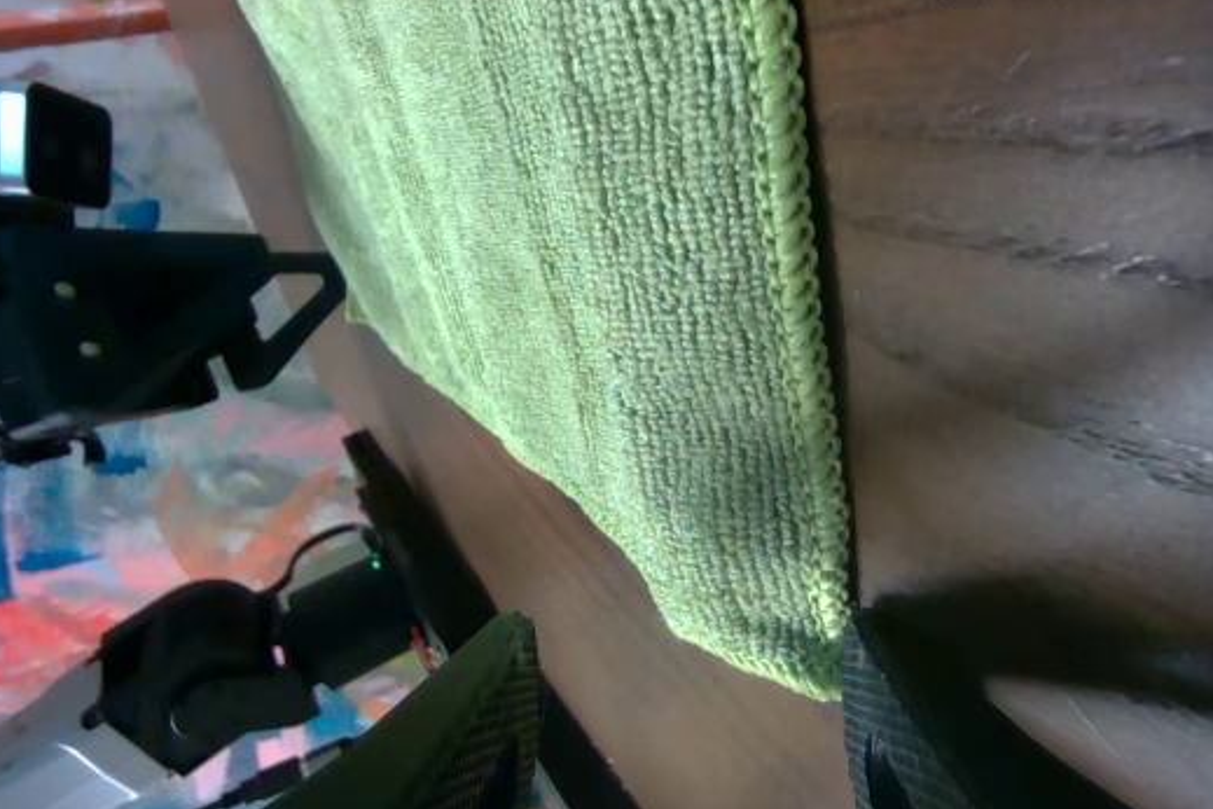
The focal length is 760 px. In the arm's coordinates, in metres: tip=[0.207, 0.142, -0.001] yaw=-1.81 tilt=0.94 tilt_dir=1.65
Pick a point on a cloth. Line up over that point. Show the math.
Cloth: pixel (510, 272)
Where the gripper would land: (754, 619)
Offset right in the picture ≈ -0.082 m
Offset up in the picture ≈ 0.011 m
Picture right, in the arm's axes = (cos(yaw), sin(yaw)) = (cos(-1.81), sin(-1.81)) = (-0.237, -0.972)
Picture up, in the arm's axes = (-sin(yaw), cos(yaw)) = (0.972, -0.237)
Move = offset right · picture right + offset up · picture up = -0.082 · (-0.237, -0.972) + 0.011 · (0.972, -0.237) = (0.030, 0.077) m
Goal = tip + move = (0.207, 0.142) + (0.030, 0.077) = (0.237, 0.219) m
Distance to move = √(0.030² + 0.077²) = 0.083 m
Lined up to begin with (within 0.02 m)? 0.083 ≥ 0.02, so no
